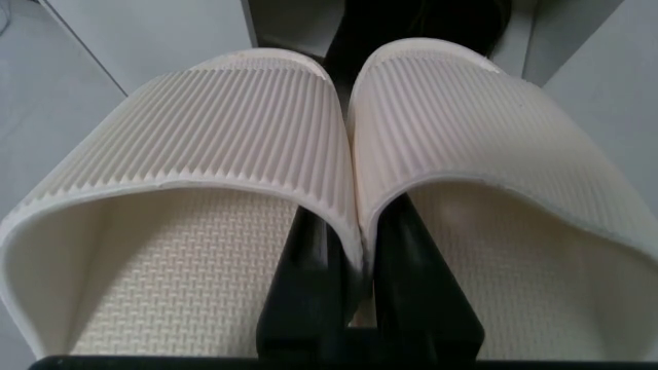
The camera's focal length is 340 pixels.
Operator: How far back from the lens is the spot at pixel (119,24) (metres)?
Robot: 0.375 m
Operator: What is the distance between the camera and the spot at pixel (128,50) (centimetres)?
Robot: 41.6 cm
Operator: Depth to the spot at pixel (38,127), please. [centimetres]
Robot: 77.7 cm
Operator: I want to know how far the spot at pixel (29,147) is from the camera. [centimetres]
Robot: 76.0 cm
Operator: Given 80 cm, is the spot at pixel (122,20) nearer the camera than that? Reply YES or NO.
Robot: YES
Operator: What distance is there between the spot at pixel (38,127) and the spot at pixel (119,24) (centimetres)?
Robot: 59.5 cm
